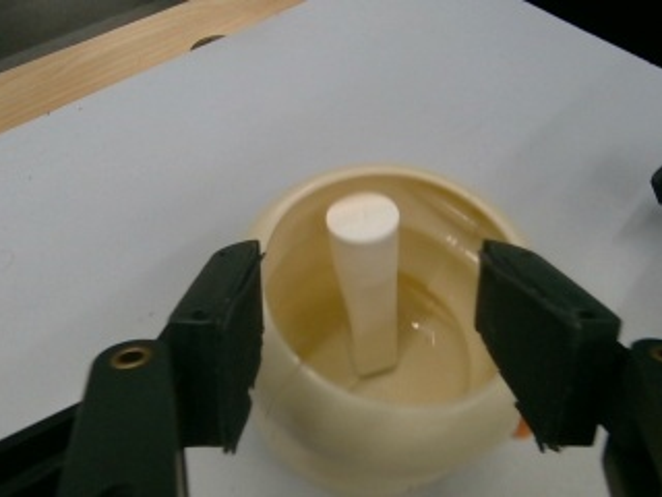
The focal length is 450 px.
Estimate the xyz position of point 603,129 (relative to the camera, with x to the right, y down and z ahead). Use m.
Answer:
(0.198, -0.087, 0.328)

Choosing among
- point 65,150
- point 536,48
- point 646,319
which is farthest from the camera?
point 536,48

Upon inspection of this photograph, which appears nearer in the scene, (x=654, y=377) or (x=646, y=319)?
(x=654, y=377)

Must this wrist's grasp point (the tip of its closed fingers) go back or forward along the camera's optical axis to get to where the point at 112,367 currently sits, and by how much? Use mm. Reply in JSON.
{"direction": "back", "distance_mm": 47}

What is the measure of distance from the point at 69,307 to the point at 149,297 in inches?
1.56

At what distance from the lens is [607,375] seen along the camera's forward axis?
0.069 metres

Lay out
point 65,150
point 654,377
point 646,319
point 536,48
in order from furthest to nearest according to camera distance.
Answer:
point 536,48 → point 65,150 → point 646,319 → point 654,377

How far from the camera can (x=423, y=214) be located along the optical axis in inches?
6.56

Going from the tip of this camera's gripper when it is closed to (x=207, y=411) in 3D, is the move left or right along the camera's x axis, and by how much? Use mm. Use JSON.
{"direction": "left", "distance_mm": 28}

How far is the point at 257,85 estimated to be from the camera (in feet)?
1.079

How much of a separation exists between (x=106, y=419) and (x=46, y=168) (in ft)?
0.885

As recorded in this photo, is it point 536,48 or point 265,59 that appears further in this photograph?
point 536,48

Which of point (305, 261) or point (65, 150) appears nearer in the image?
point (305, 261)

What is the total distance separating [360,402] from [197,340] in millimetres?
54

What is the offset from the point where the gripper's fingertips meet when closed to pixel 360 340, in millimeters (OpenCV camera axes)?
(5, 32, 81)

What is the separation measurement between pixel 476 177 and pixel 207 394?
0.850 ft

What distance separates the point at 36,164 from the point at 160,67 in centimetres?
11.7

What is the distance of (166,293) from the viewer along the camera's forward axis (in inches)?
9.10

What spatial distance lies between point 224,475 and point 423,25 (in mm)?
372

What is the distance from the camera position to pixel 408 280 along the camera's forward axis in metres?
0.199

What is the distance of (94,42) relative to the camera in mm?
378

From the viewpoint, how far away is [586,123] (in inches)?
13.03

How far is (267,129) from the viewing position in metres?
0.304

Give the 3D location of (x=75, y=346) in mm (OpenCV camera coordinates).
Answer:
(-123, 47, 212)

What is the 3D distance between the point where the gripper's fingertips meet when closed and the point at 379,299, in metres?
0.062

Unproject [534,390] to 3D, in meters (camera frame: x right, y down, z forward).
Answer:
(0.035, 0.025, 0.078)

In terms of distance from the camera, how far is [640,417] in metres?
0.061
